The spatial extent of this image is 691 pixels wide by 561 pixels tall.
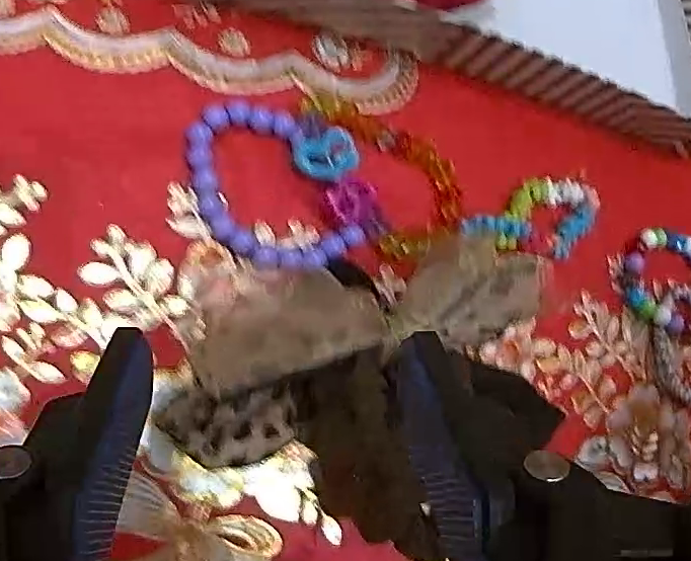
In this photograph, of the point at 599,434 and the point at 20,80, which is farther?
the point at 599,434

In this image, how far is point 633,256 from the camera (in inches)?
11.31

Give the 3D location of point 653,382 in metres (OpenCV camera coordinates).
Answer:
(0.155, 0.055, 0.286)

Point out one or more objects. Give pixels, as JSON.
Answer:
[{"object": "purple bead bracelet", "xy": [216, 201]}]

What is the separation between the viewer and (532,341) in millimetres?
264

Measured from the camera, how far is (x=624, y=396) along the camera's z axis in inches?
10.91

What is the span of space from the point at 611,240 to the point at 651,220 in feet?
0.124

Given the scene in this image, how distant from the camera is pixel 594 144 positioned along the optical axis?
0.302 metres

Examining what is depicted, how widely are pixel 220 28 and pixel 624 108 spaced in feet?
0.655

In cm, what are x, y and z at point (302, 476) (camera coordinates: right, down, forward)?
(-1.4, 7.1, 21.9)

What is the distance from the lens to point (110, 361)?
103 mm

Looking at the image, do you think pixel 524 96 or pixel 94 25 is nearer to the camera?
pixel 94 25

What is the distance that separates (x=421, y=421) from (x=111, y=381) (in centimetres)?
5.3

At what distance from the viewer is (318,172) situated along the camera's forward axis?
23.1 cm

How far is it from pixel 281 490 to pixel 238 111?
142mm

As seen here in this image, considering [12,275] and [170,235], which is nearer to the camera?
[12,275]

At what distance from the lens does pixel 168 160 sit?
22.3 cm

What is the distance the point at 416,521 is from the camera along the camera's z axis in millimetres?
191
